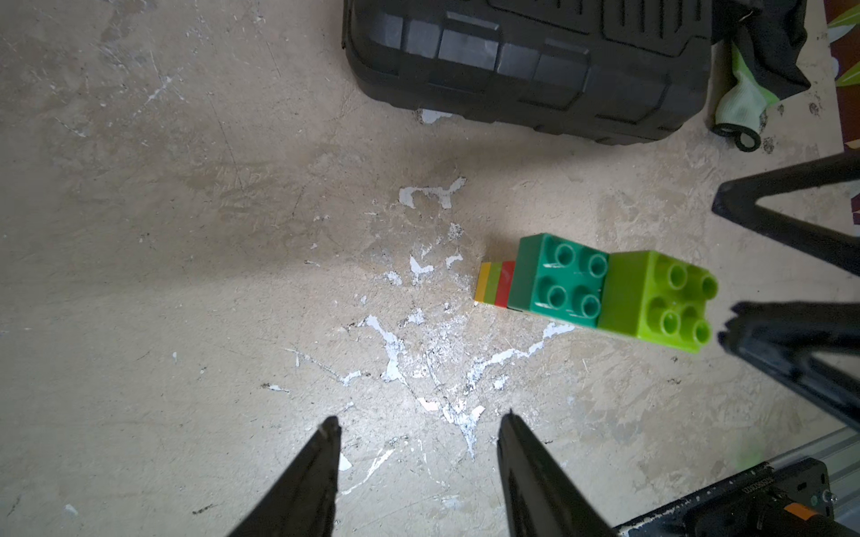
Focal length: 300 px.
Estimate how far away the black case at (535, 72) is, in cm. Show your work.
Actual span ≈ 26.0 cm
Opposite edges: (354, 72), (708, 72)
Apparent span = 708 − 354 = 354 px
Depth = focal length × actual span ÷ apparent span = 300 × 26.0 ÷ 354 = 22.0 cm
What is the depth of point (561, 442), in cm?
27.6
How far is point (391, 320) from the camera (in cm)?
24.2
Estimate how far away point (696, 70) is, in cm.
22.2
